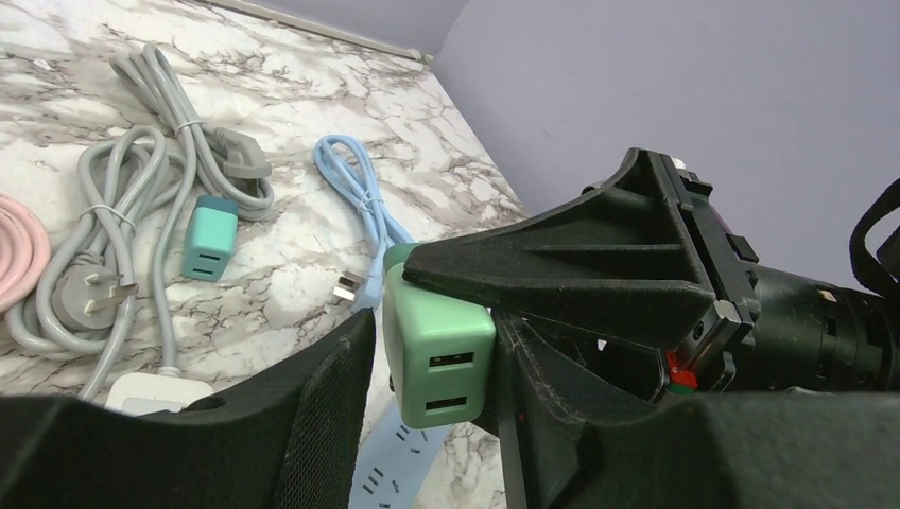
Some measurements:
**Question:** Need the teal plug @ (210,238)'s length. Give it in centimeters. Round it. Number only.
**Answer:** 6

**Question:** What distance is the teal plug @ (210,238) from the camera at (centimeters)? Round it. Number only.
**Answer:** 30

